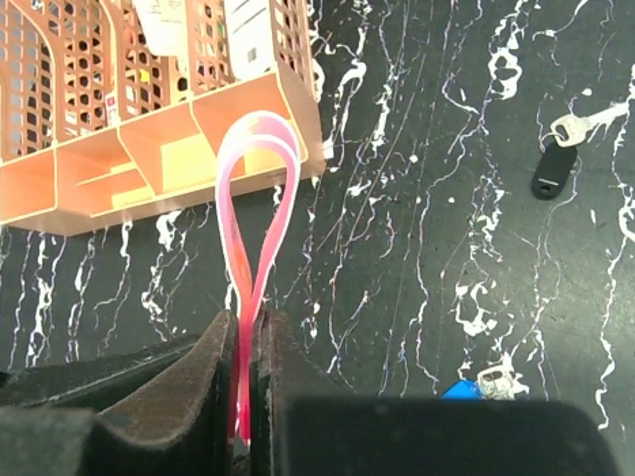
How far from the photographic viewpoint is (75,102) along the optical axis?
0.55 metres

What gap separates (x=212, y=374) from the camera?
0.09m

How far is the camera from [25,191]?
53.6 centimetres

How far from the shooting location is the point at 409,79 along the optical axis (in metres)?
0.48

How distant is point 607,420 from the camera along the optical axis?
383 mm

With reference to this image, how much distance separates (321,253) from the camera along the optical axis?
482 mm

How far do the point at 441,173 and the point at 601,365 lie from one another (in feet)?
0.61

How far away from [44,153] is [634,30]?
51.5 centimetres

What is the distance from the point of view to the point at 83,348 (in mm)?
569

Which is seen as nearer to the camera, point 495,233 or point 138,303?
point 495,233

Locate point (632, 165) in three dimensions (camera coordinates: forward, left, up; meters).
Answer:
(0.404, -0.228, 0.052)

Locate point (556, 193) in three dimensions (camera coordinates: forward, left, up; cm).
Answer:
(41.8, -18.0, 3.3)

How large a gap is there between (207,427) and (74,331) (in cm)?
57.5

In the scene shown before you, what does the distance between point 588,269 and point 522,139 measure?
112 mm

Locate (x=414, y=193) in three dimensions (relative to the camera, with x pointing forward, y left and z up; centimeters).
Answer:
(46.0, -8.0, 3.7)

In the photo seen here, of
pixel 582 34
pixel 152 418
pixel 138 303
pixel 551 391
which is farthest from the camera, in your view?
pixel 138 303

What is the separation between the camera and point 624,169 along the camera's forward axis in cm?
40.5

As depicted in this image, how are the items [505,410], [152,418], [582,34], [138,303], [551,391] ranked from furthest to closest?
[138,303]
[582,34]
[551,391]
[152,418]
[505,410]

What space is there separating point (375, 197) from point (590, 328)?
0.19 metres

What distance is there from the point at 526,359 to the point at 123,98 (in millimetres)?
411

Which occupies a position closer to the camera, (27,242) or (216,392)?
(216,392)

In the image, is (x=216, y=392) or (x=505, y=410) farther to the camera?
(x=216, y=392)

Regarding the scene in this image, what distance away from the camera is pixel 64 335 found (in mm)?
582
